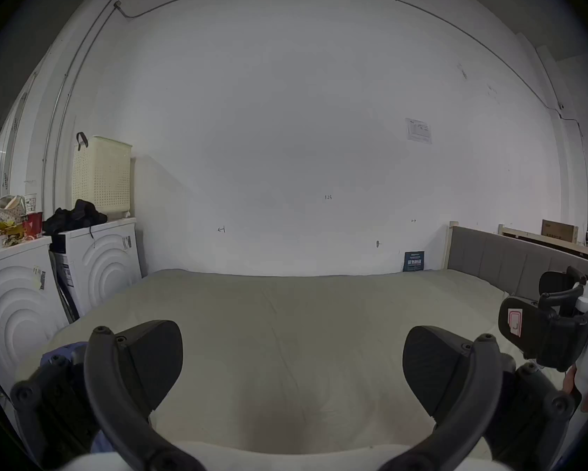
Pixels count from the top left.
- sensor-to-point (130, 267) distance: 95.0 cm
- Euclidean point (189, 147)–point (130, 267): 84.4 cm
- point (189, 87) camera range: 98.9 cm
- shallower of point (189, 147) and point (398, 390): point (398, 390)
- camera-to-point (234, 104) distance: 103.0 cm
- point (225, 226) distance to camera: 115.5 cm
